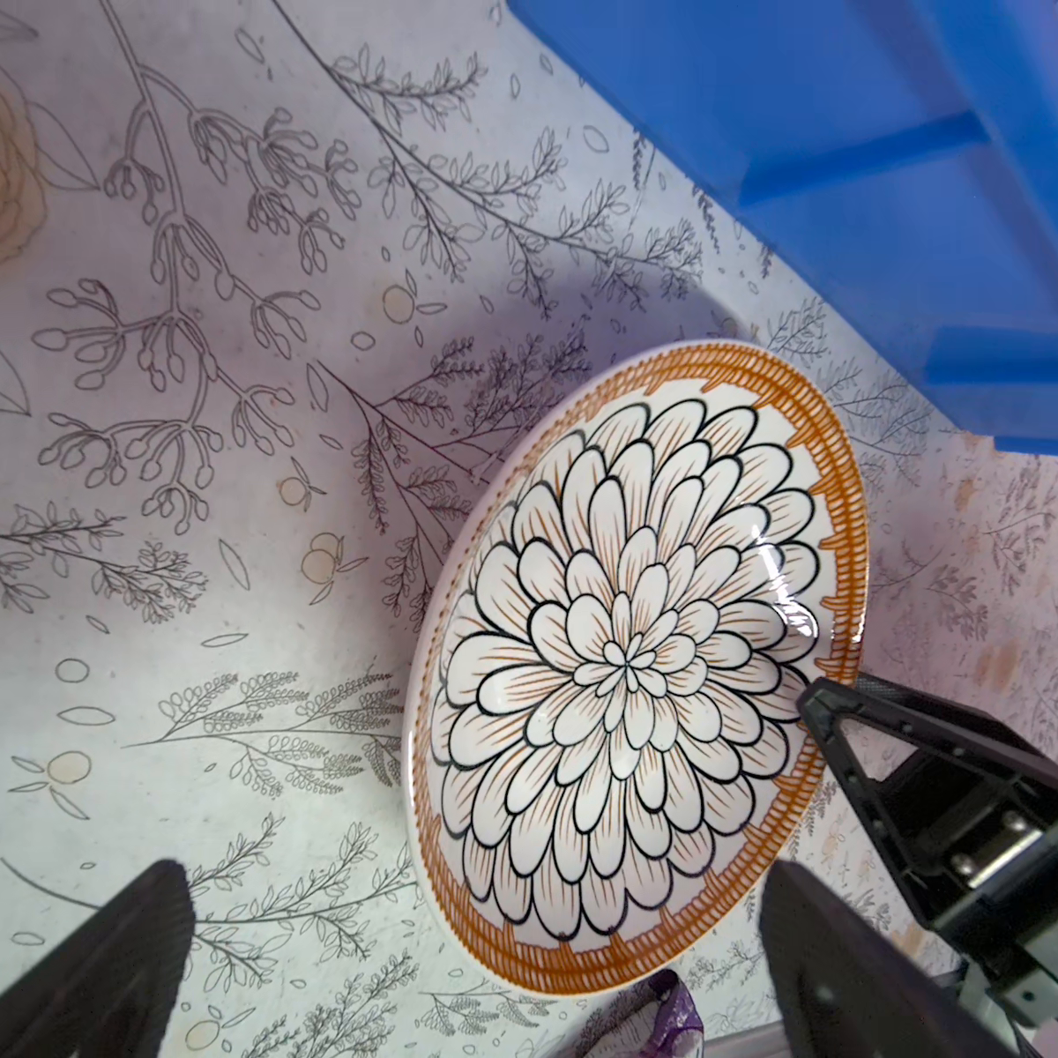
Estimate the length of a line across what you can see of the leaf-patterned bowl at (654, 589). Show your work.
Actual span ≈ 19.0 cm
Opposite edges: (522, 987), (744, 344)
Apparent span = sqrt((744 - 522)^2 + (987 - 344)^2) = 680 px
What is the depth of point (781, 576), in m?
0.235
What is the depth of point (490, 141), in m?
0.165
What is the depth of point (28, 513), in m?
0.129
